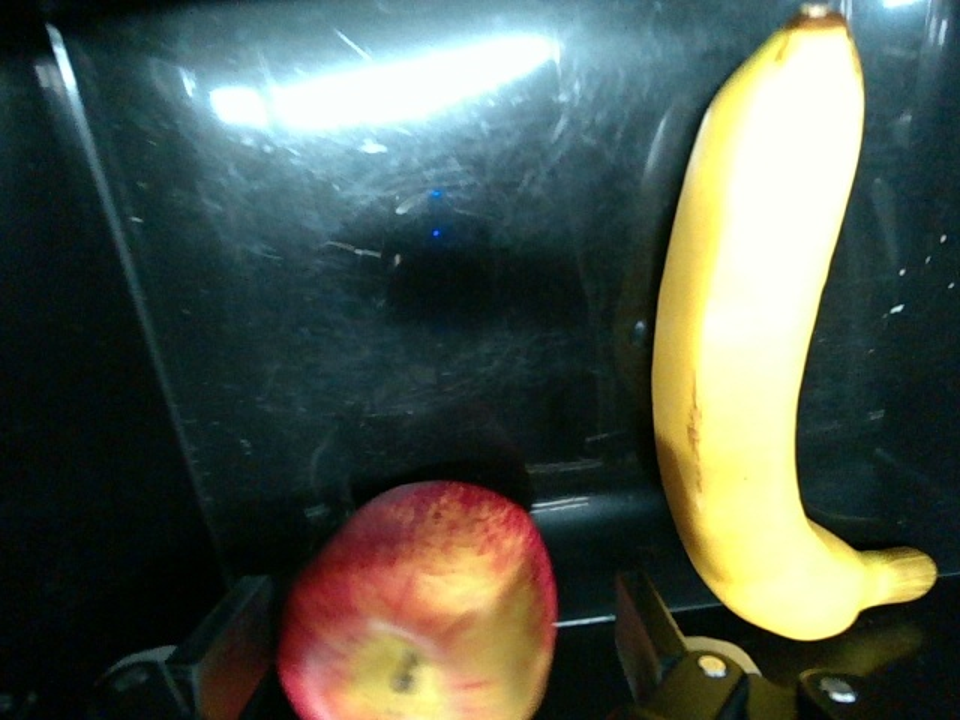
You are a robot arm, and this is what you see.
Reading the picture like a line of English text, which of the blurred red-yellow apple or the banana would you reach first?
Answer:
the blurred red-yellow apple
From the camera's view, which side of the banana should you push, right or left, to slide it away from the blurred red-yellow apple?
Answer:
left
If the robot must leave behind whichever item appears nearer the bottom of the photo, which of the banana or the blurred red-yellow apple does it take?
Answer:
the banana
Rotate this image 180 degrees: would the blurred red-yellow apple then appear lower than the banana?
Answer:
no
